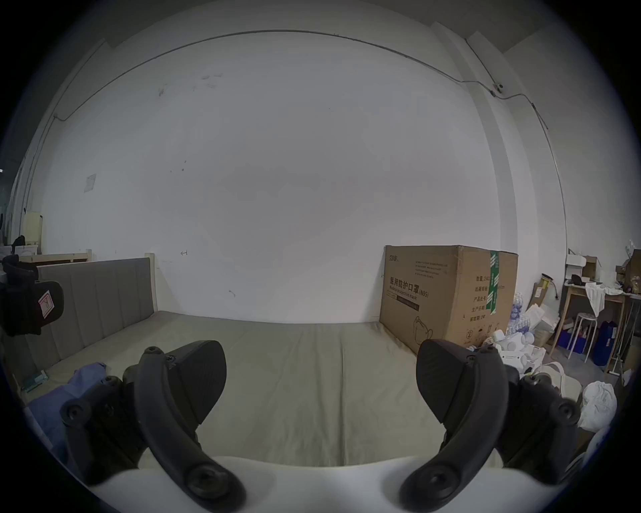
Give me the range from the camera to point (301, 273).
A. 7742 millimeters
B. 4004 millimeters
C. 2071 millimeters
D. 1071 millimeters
D. 1071 millimeters
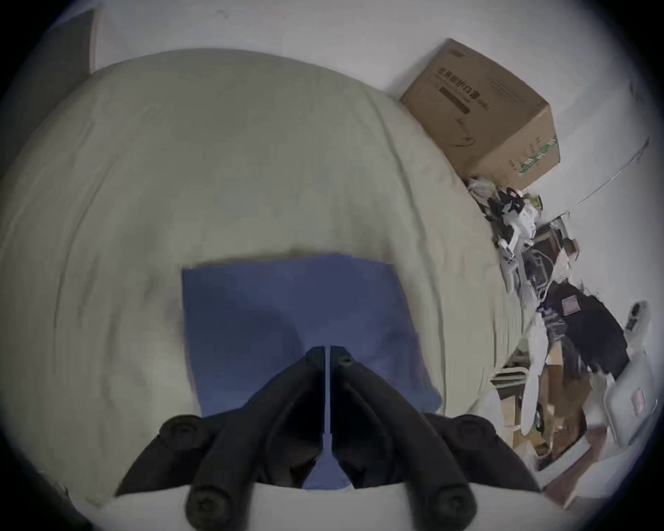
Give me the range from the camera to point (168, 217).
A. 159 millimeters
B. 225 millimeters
A. 159 millimeters
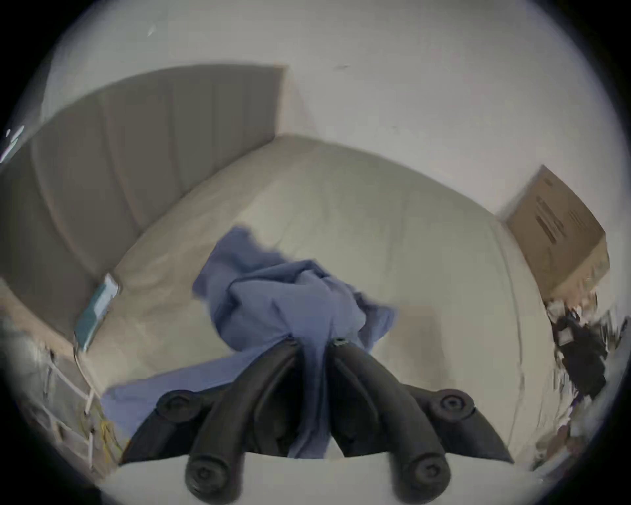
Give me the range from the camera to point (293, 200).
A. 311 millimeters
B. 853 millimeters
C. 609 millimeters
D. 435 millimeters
D. 435 millimeters
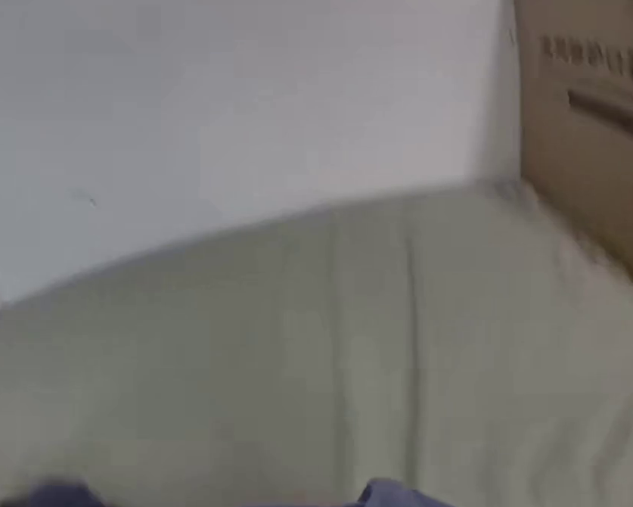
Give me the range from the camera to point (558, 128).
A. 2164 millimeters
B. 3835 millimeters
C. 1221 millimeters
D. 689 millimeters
D. 689 millimeters
